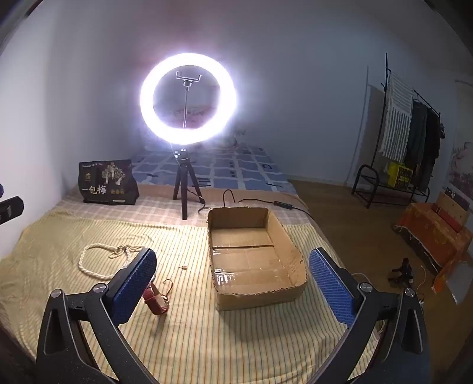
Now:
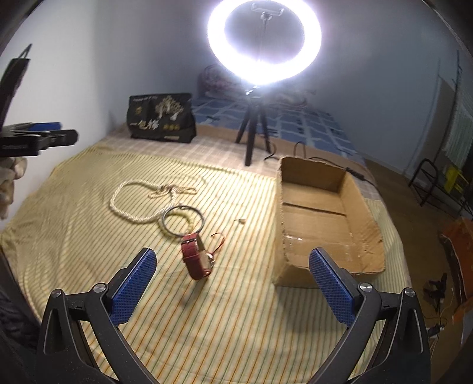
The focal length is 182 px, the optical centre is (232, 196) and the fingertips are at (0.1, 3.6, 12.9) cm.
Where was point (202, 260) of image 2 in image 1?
[158, 301]
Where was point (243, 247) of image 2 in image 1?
[188, 287]
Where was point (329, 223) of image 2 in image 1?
[259, 255]
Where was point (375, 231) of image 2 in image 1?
[297, 254]
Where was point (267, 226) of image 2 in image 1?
[205, 268]
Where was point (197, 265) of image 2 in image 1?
[155, 304]
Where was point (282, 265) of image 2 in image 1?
[217, 296]
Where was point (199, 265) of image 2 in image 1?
[157, 305]
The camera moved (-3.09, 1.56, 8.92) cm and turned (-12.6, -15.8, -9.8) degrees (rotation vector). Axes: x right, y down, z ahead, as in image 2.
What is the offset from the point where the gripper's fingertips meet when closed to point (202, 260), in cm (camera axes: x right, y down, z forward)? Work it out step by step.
In image 1: (158, 301)
Lens distortion: too large to triangulate
Estimated depth ≈ 20.9 cm
Right of the camera ≈ -3.7 cm
Down from the camera ≈ 7.8 cm
From the fingertips = (right, down, depth) - fingertips = (-3.7, 7.8, 20.9) - (0.1, 3.6, 12.9) = (-3.8, 4.2, 8.0) cm
Between the fingers? no
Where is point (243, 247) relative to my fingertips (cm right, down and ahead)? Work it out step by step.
In image 1: (188, 287)
Lens distortion: too large to triangulate
Estimated depth ≈ 26.9 cm
Right of the camera ≈ 1.6 cm
Down from the camera ≈ 7.8 cm
From the fingertips = (right, down, depth) - fingertips = (1.6, 7.8, 26.9) - (0.1, 3.6, 12.9) = (1.5, 4.2, 14.0) cm
Between the fingers? no
